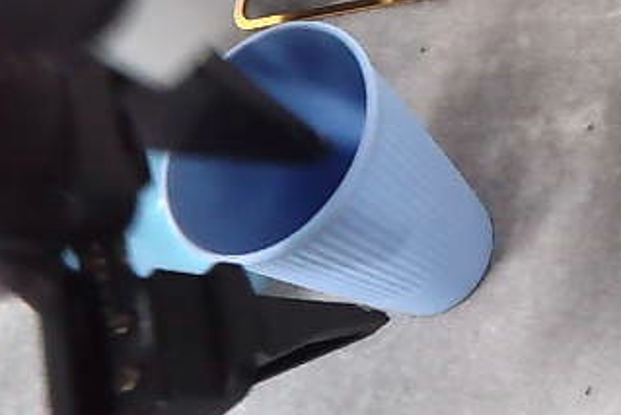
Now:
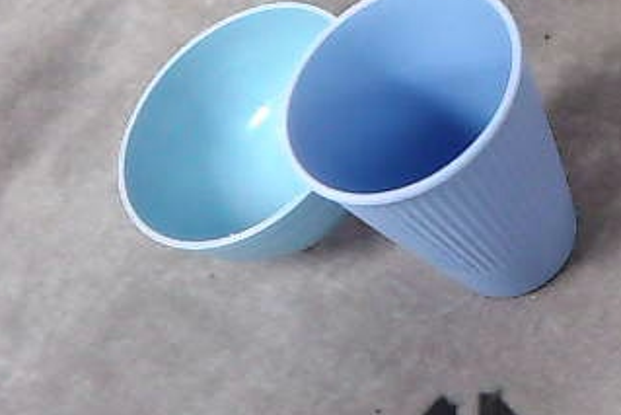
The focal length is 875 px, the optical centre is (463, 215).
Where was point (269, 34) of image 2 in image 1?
hidden
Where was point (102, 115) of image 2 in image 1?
hidden
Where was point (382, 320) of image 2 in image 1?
[330, 365]
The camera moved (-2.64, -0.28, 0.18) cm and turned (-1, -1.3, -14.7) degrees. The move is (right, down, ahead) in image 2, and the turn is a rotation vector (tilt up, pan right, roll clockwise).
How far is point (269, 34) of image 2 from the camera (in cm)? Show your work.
Same point in image 1: hidden, so can't triangulate
Depth by eye ~ 39.9 cm
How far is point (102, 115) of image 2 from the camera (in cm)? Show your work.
Same point in image 1: hidden, so can't triangulate
Depth by eye ~ 49.7 cm
